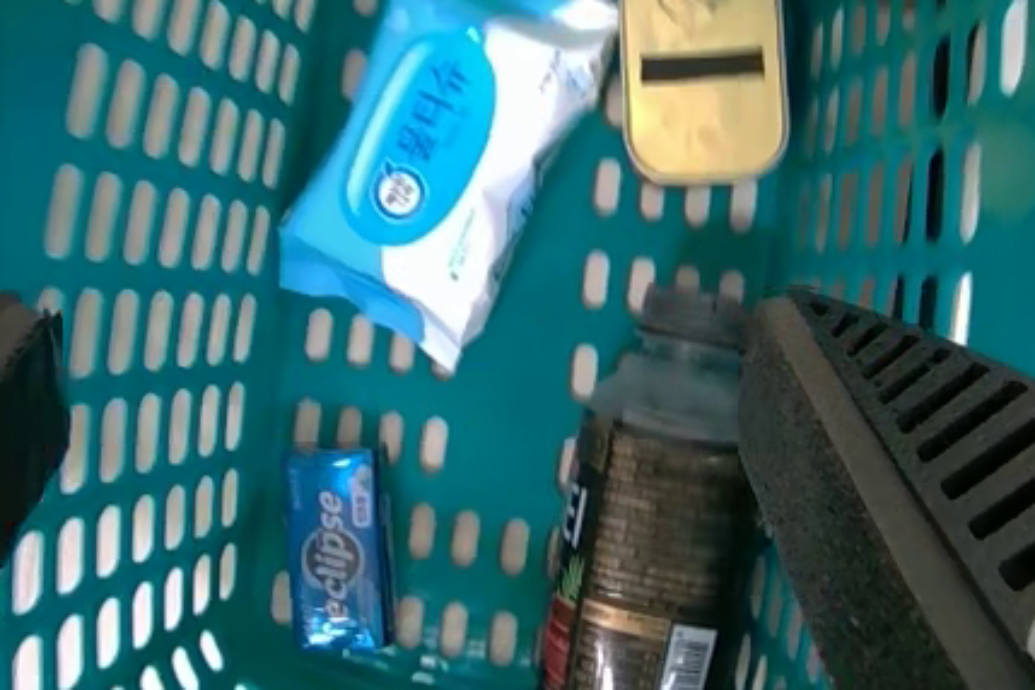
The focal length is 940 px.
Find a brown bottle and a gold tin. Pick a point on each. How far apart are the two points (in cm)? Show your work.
Brown bottle: at (645, 614), depth ~ 30.1 cm
Gold tin: at (703, 119), depth ~ 32.6 cm
Difference across the image ~ 16.3 cm
Depth difference = 32.6 - 30.1 = 2.5 cm
Total distance = sqrt(difference across the image**2 + depth difference**2) = sqrt(16.3**2 + 2.5**2) = 16.5 cm
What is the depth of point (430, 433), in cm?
38.3
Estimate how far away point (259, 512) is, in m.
0.382
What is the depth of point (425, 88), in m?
0.332
